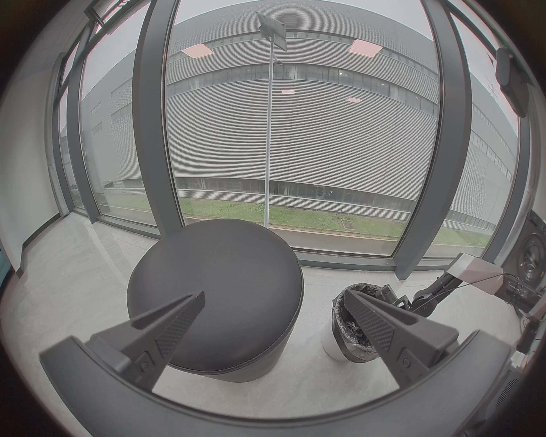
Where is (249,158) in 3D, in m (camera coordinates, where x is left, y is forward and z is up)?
(0.113, 0.653, 0.285)

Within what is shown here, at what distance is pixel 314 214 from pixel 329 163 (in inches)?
10.48

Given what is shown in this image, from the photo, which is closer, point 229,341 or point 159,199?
point 229,341

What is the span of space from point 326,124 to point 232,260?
628 mm

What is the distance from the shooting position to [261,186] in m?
0.716

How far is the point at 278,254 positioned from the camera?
252mm

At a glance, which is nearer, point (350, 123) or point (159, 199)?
point (350, 123)

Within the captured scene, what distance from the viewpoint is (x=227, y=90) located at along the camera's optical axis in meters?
0.508

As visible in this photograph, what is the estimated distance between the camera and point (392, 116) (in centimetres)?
45.7

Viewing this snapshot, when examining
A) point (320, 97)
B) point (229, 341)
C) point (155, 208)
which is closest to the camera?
point (229, 341)

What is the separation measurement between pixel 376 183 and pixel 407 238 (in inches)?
15.58

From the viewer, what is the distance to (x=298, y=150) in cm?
61.1

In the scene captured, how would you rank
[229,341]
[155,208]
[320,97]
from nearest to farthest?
1. [229,341]
2. [320,97]
3. [155,208]

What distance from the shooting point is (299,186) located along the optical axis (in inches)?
27.11

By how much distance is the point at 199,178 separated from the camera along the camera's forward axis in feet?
2.403

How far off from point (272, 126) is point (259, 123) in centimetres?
5.9

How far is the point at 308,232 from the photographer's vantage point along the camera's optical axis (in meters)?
0.807

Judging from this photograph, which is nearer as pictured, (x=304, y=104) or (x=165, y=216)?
(x=304, y=104)

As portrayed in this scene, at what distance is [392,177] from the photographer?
1.926ft

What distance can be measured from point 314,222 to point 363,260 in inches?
15.32

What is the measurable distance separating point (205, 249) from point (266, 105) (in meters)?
0.629

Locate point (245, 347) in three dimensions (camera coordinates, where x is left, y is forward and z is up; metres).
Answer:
(0.031, 0.129, -0.141)

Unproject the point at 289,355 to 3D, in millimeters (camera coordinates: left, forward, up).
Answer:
(-58, 418, -493)
